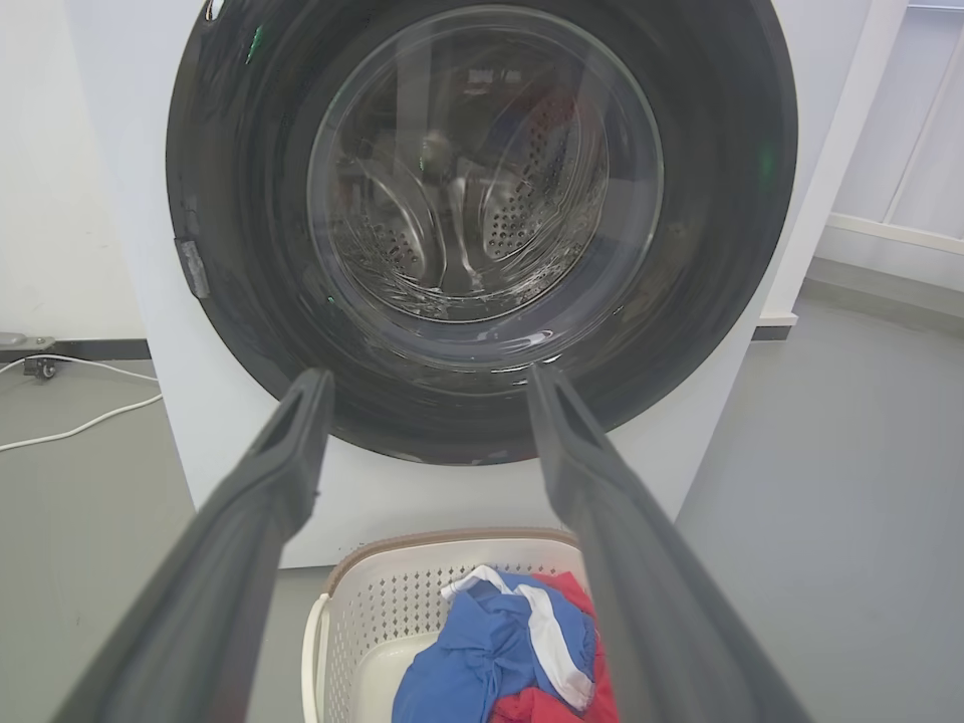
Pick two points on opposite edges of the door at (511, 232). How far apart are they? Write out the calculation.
Physical size ≈ 47.8 cm
Edges: (176, 232), (779, 232)
Size in the image = 779 - 176 = 603 px
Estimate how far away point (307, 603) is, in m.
0.603
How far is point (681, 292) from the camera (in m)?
0.444
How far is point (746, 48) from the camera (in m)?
0.337
